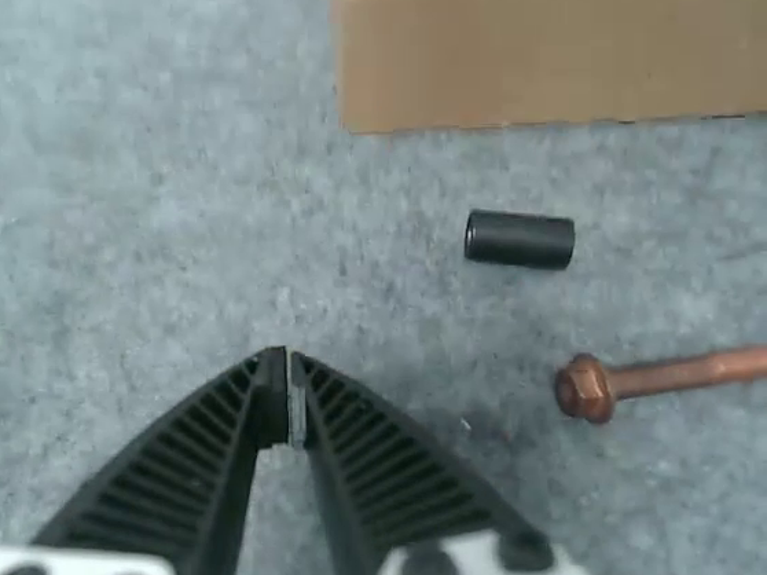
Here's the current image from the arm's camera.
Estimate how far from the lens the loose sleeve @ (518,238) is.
I'd say 8.4 in.
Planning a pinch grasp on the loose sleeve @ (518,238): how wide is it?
Best guess: 0.7 in.
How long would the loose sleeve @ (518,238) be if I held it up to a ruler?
Estimated 1.4 in.
